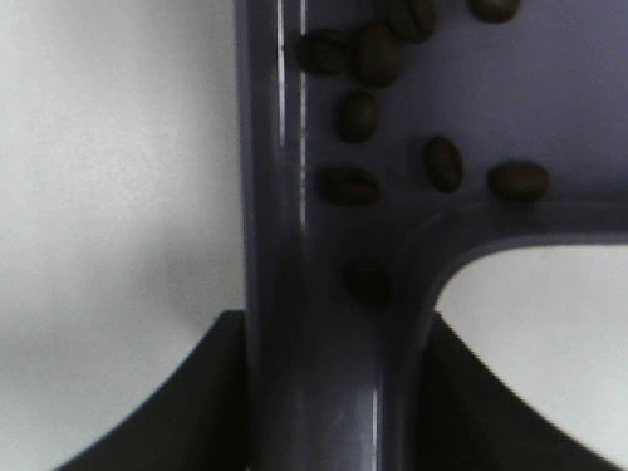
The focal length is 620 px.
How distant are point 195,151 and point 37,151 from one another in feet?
0.098

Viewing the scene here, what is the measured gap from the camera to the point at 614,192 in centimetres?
13.1

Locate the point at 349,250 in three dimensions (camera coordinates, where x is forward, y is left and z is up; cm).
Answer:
(13.0, -0.7, -0.3)

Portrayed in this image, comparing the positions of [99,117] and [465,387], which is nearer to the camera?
[465,387]

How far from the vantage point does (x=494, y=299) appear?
0.141 meters

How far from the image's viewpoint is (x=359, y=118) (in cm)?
12.0

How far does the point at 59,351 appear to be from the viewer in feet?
0.427

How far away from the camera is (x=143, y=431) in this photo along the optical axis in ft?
0.261

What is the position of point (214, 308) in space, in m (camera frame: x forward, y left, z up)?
(0.133, 0.021, -0.015)

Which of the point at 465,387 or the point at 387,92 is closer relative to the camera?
the point at 465,387

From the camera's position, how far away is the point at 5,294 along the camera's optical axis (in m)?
0.126

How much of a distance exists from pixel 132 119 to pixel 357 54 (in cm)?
4.6

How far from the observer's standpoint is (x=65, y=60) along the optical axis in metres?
0.118

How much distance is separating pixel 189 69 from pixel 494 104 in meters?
0.062

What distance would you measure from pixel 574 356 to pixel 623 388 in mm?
16

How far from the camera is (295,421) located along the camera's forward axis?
5.27 inches

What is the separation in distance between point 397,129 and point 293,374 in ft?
0.181

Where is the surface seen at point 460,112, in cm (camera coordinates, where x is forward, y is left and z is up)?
(12.5, -3.0, 2.5)

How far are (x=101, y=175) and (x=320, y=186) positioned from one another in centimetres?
4.4

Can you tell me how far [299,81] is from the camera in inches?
4.77
